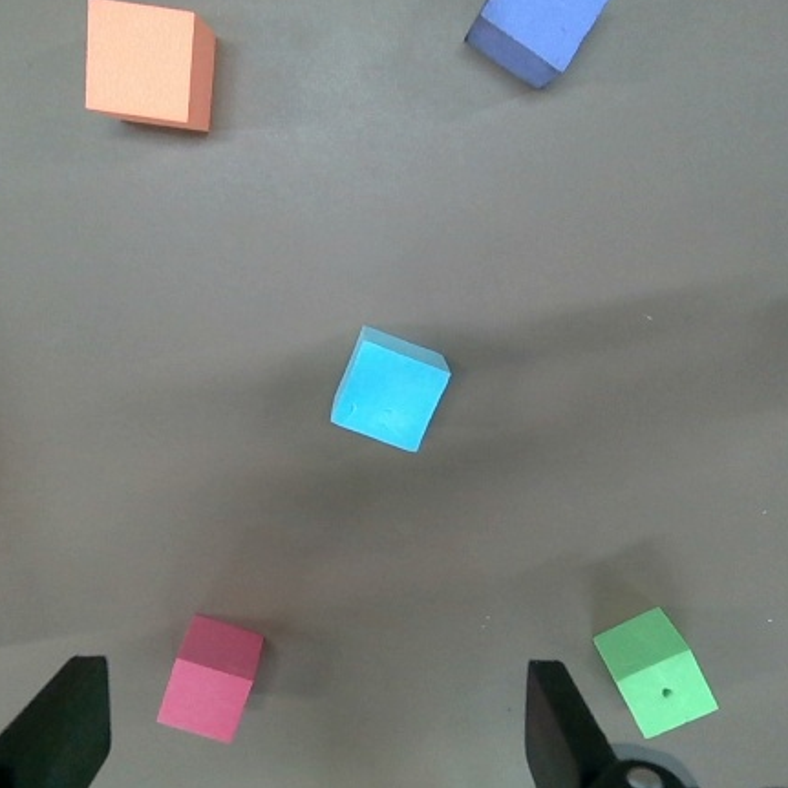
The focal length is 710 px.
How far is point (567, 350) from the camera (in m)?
0.514
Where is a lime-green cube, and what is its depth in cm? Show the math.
Location: (646, 655)
Edges: (620, 691), (692, 655)
Size in pixels = √((692 - 620)² + (691 - 655)²) = 80 px
True size ≈ 5.9 cm
Depth = focal length × true size / size in pixels = 710 × 5.9 / 80 = 52.4 cm
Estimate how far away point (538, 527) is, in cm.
55.2
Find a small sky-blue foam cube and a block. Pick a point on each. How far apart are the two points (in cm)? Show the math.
Small sky-blue foam cube: pixel (394, 381), depth ≈ 45.8 cm
Block: pixel (150, 53), depth ≈ 40.2 cm
Offset in the image plane ≈ 23.2 cm
Depth offset = 45.8 - 40.2 = 5.6 cm
Distance = √(offset in the image plane² + depth offset²) = √(23.2² + 5.6²) = 23.9 cm
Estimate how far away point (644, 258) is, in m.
0.496
